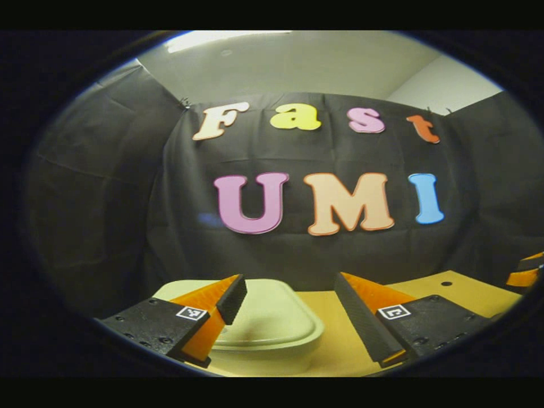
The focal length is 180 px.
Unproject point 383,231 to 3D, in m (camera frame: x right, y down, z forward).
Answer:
(0.438, 0.124, 0.597)

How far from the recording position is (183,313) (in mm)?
69

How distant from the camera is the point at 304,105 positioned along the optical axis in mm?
736

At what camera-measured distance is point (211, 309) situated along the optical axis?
0.08 m

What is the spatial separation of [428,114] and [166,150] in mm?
1495

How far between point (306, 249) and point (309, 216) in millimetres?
143

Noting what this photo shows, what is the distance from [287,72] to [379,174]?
4.753 ft

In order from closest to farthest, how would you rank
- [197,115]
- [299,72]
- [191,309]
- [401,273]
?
[191,309]
[401,273]
[197,115]
[299,72]

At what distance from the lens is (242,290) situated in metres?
0.14

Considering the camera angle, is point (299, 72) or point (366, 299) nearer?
point (366, 299)

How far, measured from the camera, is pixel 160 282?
712 mm

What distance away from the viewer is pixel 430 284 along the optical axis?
0.49m

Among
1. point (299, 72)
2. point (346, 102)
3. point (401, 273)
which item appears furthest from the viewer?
point (299, 72)

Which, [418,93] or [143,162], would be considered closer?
[143,162]

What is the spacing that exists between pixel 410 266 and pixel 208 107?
1.42 m

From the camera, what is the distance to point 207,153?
774 millimetres

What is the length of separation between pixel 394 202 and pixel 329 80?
1.57 metres

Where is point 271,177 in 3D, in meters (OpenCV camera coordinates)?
(-0.005, -0.119, 0.688)

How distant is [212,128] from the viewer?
799 mm

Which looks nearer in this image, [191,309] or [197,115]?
[191,309]

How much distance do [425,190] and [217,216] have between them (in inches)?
36.39

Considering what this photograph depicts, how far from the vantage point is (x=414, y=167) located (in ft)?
1.93

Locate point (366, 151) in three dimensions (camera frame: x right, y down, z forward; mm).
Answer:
(390, -255, 646)
